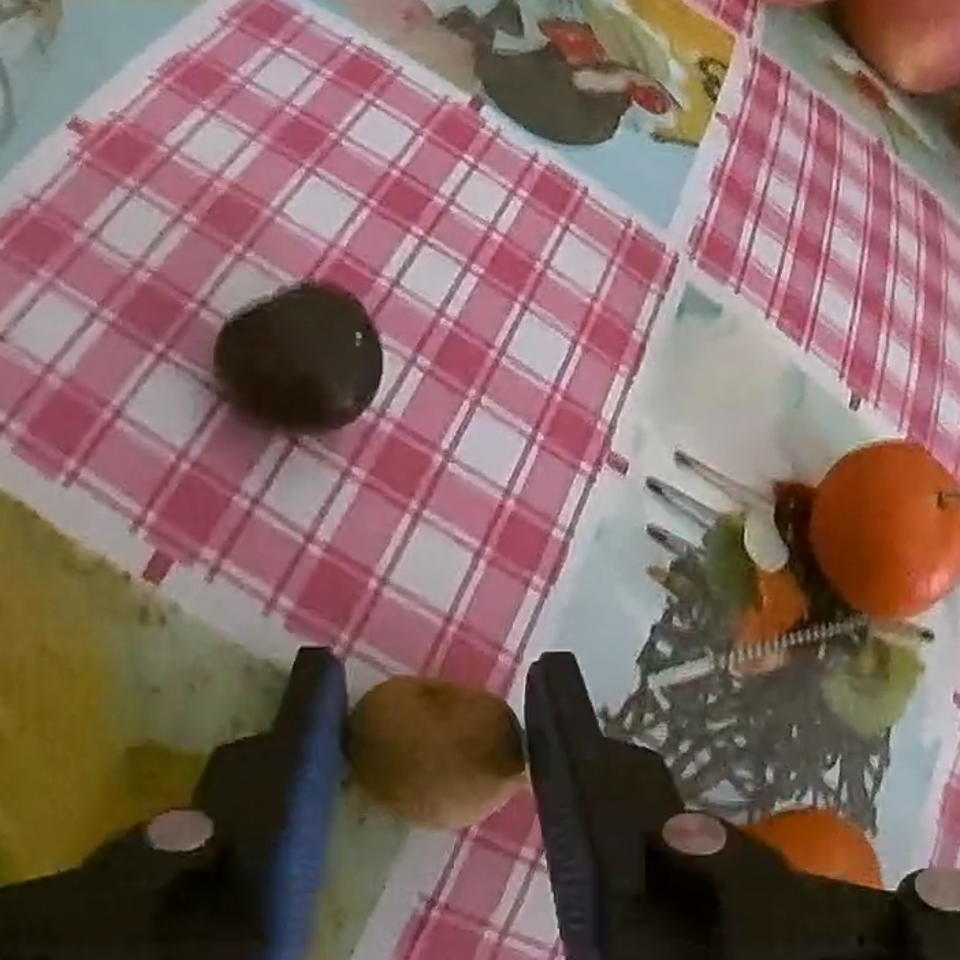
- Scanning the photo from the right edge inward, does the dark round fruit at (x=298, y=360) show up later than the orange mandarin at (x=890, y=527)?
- yes
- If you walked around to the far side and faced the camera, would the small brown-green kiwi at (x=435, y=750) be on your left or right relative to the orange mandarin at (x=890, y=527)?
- right
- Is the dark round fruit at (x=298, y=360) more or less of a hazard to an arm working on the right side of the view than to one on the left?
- less
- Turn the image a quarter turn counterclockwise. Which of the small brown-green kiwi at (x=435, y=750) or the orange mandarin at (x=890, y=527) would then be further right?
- the small brown-green kiwi
